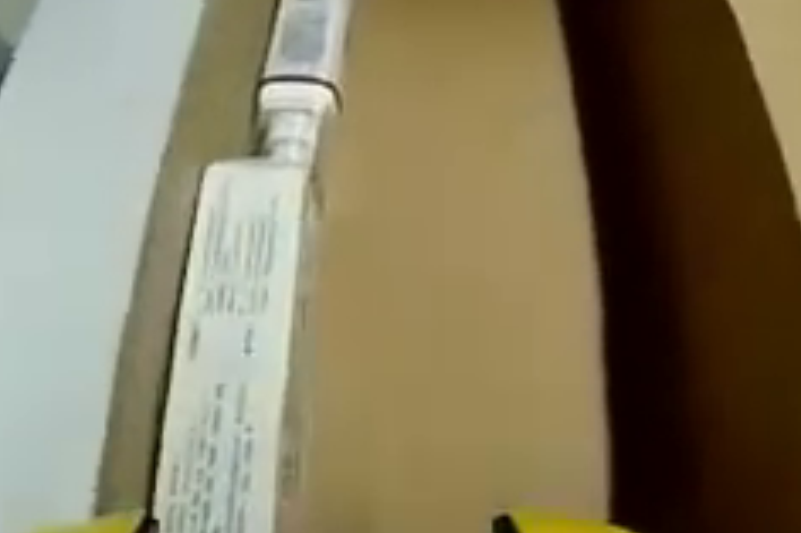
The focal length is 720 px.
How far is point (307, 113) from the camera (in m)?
0.245
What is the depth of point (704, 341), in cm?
18.3
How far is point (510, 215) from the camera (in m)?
0.249
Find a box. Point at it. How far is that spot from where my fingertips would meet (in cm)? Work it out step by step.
Where the fingertips would meet: at (384, 499), depth ≈ 12.8 cm
Box: at (229, 460), depth ≈ 15.1 cm
Forward = object depth - fingertip depth = 15.1 - 12.8 = 2.3 cm
Right of the fingertips ≈ -3.2 cm
Down from the fingertips ≈ 0.0 cm
Distance = √(forward² + right² + down²) = √(2.3² + (-3.2)² + 0.0²) = 3.9 cm
